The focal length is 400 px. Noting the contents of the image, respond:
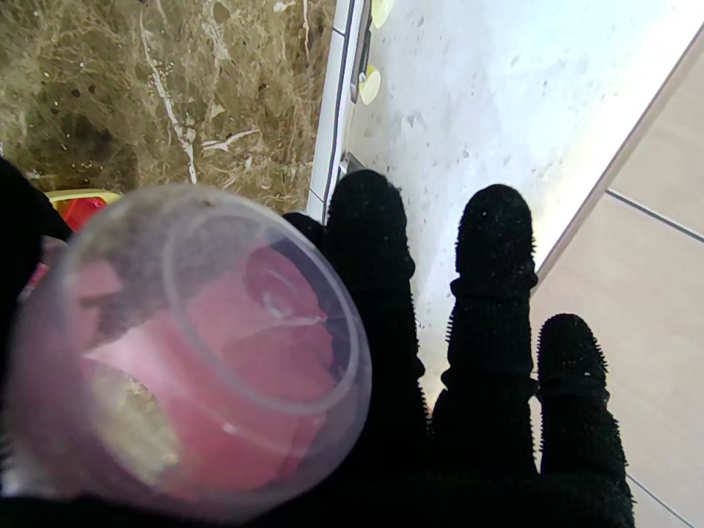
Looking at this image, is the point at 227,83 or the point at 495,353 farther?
the point at 227,83

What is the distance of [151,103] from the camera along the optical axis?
37.4cm

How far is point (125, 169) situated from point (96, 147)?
36mm

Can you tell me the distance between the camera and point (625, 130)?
0.999ft

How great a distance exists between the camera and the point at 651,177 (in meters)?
0.310

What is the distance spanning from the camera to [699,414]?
346mm

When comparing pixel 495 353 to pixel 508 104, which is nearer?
pixel 495 353

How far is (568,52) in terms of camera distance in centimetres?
30.6

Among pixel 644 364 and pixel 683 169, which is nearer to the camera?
pixel 683 169

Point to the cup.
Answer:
(186, 352)

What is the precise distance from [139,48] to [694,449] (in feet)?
2.015

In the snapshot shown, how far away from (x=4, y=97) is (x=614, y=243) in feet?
1.608

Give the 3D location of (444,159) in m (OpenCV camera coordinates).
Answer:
(0.102, -0.115, 0.439)

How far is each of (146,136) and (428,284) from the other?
0.370 metres

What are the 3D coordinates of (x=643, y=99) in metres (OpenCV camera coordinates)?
(0.217, -0.123, 0.289)

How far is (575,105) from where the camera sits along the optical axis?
31.8 centimetres

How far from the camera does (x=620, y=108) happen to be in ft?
0.985

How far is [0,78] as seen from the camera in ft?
0.918
